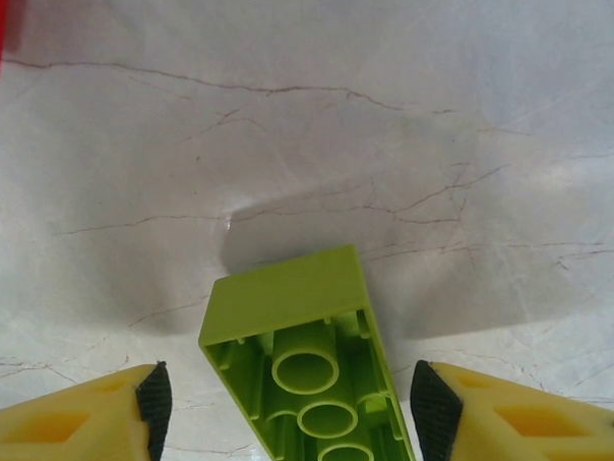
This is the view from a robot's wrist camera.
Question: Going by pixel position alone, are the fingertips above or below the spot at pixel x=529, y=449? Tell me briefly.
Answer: In the photo, the fingertips are above the spot at pixel x=529, y=449.

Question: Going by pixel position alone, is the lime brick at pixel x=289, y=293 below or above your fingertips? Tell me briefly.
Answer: In the camera image, the lime brick at pixel x=289, y=293 is above the fingertips.

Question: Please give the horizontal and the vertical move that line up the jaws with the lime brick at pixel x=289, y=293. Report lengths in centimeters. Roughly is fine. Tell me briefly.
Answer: Shift 0 centimetres left and 3 centimetres up.

